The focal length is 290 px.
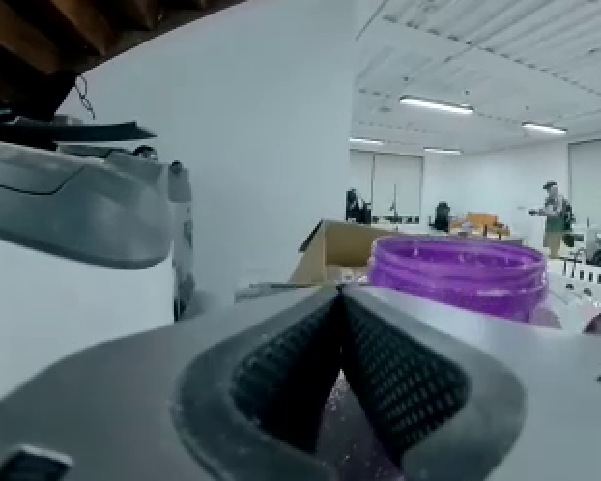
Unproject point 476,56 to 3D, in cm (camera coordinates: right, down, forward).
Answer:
(180.0, -176.5, 222.0)

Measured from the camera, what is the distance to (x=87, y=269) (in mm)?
251

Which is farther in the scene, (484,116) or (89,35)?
(484,116)

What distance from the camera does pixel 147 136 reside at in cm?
46.0

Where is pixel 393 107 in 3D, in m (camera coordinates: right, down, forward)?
(1.312, -1.834, 3.658)

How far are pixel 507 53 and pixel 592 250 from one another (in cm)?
427.2

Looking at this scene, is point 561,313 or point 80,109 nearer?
point 561,313

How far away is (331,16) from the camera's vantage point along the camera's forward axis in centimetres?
133.6

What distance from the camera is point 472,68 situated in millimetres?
2441

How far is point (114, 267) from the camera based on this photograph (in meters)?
0.275

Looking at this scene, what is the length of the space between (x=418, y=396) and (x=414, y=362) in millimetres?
10

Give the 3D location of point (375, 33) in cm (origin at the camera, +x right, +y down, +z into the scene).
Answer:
(65.8, -179.9, 207.2)

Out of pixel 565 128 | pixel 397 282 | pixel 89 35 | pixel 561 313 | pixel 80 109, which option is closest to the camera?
pixel 397 282

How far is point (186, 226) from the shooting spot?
107.3 centimetres

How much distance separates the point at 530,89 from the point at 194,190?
3.989 m

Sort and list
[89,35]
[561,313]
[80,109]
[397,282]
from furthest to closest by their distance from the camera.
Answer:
1. [80,109]
2. [89,35]
3. [561,313]
4. [397,282]

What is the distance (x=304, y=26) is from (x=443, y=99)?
117.84 inches

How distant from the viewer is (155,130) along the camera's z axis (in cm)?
129.2

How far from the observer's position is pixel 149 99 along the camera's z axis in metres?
1.241

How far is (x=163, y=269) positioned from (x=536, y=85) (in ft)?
13.647

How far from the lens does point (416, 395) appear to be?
0.260 ft

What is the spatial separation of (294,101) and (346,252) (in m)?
0.867

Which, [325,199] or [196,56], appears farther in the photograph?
[325,199]
